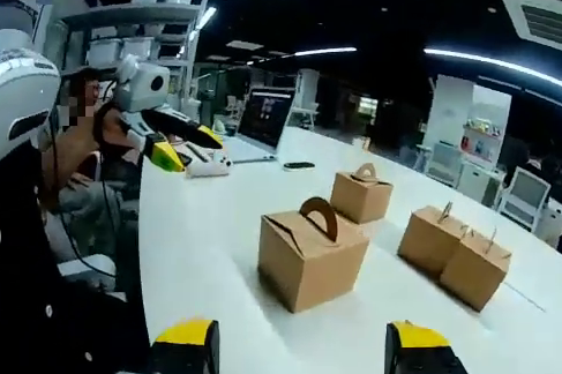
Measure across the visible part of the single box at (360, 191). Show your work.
Actual size ~ 12.9 cm
Edges: (333, 184), (389, 200)
Size in pixels = sqrt((389 - 333)**2 + (200 - 184)**2) = 58 px
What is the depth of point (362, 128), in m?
5.271
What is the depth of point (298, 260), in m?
0.243
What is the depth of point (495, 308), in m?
0.292
